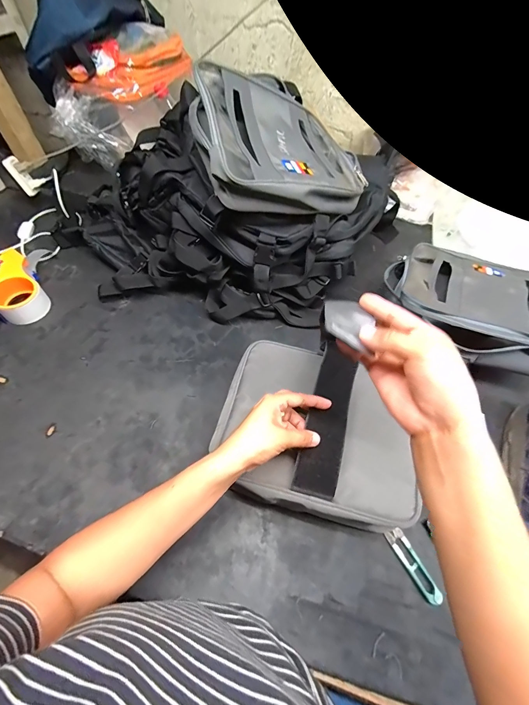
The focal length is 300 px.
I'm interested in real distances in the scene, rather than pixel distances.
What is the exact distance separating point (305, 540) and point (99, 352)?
45.9cm

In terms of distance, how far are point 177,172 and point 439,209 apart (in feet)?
2.104

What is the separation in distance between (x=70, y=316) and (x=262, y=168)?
1.494ft

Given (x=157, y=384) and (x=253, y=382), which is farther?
(x=157, y=384)

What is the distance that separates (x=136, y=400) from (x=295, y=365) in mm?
272

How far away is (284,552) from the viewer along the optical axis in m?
0.389

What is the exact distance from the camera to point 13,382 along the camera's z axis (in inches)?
20.36

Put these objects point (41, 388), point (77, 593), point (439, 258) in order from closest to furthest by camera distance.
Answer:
1. point (77, 593)
2. point (41, 388)
3. point (439, 258)

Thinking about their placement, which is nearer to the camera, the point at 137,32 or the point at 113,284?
the point at 113,284

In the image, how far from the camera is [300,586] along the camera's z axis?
1.224 feet

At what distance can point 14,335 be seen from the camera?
56.4cm

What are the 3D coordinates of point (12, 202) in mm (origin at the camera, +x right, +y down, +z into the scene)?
(-645, -384, 776)

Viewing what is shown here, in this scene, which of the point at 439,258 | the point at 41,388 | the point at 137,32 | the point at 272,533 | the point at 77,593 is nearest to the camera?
the point at 77,593

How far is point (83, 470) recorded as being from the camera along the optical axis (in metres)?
0.441

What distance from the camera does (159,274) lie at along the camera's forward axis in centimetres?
59.5

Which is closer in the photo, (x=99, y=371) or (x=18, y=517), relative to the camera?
(x=18, y=517)

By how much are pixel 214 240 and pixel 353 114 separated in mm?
783

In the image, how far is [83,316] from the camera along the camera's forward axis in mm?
595

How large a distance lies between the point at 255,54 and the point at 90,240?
2.642 ft

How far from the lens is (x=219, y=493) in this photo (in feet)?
1.055

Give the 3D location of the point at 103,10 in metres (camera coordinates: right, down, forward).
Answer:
(-0.361, -0.764, 0.678)

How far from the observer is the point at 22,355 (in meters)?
0.545

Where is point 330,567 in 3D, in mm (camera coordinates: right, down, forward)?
(84, 273, 384)
